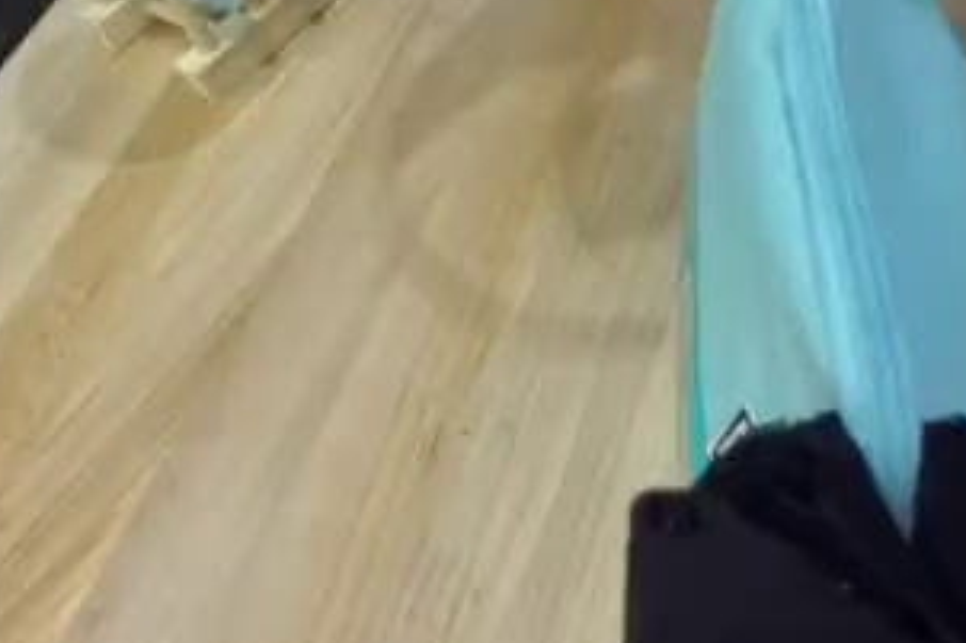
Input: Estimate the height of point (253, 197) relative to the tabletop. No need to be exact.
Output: Relative to the tabletop, the height of point (253, 197) is 0 mm.
